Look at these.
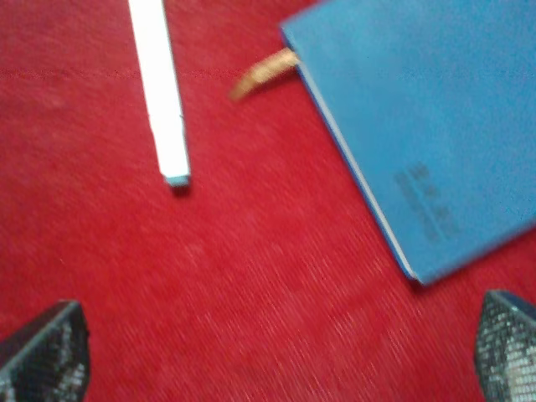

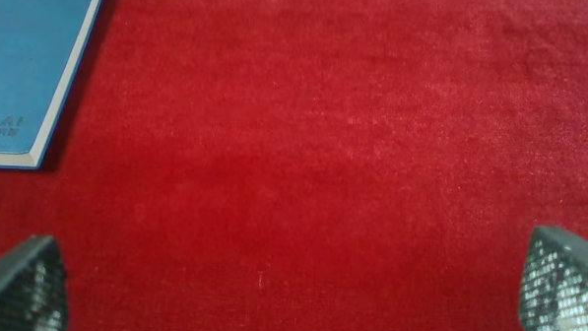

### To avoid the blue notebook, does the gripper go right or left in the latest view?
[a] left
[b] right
b

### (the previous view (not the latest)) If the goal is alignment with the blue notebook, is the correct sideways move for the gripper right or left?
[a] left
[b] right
b

